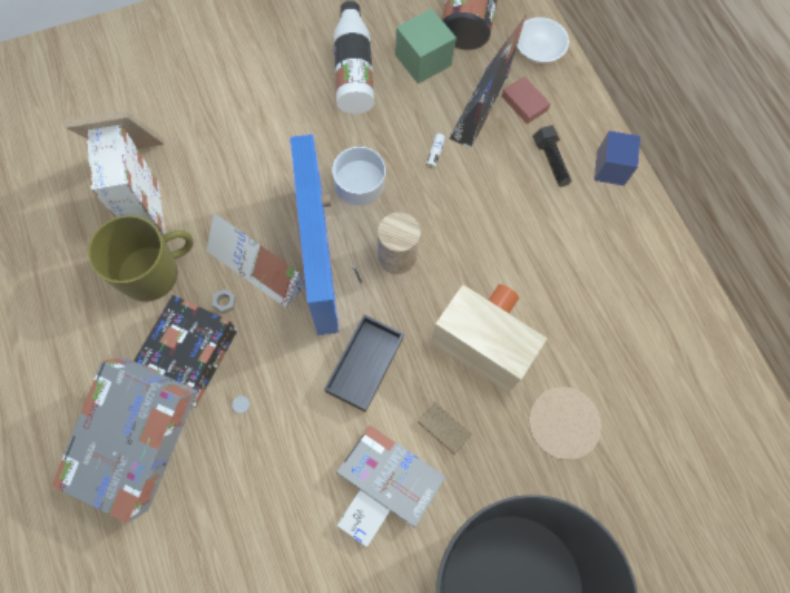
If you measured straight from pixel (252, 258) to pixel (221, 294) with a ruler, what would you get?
60 mm
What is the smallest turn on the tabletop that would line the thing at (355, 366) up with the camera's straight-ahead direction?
22 deg
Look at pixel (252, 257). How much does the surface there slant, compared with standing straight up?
32 deg
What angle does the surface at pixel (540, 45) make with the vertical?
88 deg
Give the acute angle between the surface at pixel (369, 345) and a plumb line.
90 deg
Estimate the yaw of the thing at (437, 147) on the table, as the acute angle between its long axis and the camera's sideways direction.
73 deg
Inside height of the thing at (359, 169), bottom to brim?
33 mm
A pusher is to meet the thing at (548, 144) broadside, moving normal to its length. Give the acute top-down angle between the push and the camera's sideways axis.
21 deg
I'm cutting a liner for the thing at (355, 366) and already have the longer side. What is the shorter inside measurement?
50 mm
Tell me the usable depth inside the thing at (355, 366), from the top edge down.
21 mm
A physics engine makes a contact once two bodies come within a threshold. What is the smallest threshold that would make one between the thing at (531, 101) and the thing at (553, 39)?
27 mm
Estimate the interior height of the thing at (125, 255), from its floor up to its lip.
81 mm
